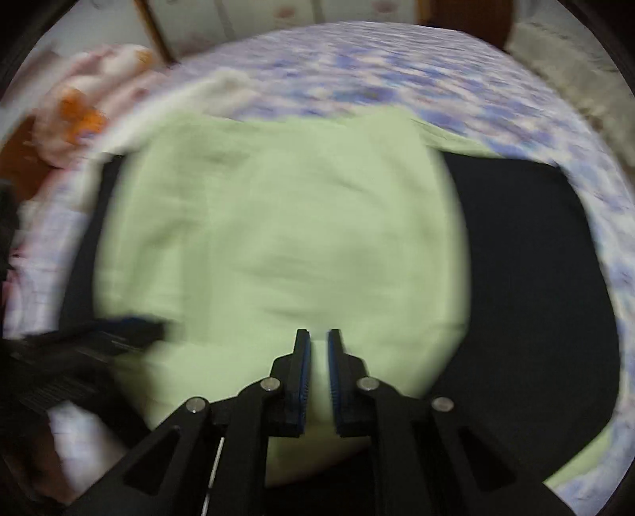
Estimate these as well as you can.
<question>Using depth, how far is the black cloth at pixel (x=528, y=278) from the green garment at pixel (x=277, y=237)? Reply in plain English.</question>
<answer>Best guess: 6.5 inches.</answer>
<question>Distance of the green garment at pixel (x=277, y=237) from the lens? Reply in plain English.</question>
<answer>6.0 inches, roughly.</answer>
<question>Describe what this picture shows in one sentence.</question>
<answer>A black gripper is held over a light green piece of fabric with black fabric on both sides, lying on a blue, purple and white patterned cover.</answer>
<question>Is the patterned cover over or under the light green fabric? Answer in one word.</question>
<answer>Under</answer>
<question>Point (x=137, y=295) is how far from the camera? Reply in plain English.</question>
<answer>I'd estimate 6.2 inches.</answer>
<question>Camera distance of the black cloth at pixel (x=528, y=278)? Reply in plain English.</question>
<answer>Depth: 4.3 inches.</answer>
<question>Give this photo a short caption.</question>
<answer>Gripper above green and black fabric</answer>
